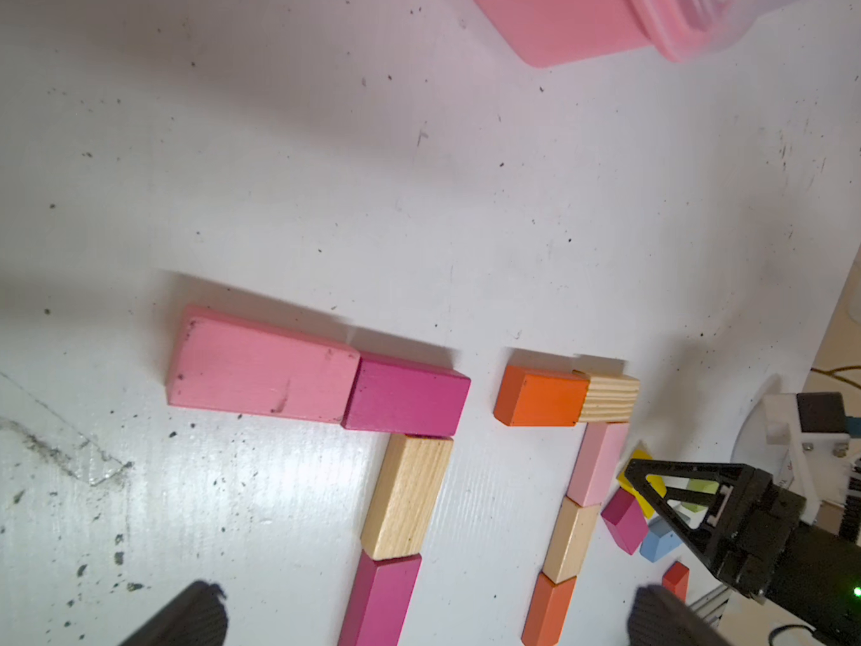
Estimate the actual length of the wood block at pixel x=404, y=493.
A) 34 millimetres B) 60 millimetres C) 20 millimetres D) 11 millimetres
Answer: B
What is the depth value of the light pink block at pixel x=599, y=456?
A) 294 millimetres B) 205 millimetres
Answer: A
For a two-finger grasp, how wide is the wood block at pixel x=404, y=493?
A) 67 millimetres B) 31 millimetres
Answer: B
